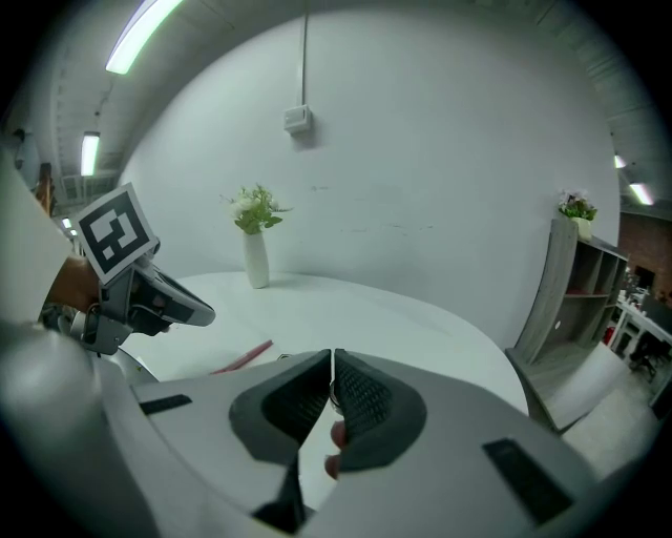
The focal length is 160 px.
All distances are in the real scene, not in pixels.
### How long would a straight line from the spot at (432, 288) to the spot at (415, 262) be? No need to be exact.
Estimated: 5 inches.

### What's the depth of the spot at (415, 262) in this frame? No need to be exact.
Roughly 20 inches.

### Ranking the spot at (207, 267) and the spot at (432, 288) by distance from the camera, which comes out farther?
The spot at (207, 267) is more distant.

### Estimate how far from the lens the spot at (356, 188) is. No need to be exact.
Estimated at 19 inches.

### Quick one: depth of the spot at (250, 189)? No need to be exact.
Estimated at 22 inches.

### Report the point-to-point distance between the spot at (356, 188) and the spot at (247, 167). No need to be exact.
Approximately 18 inches.

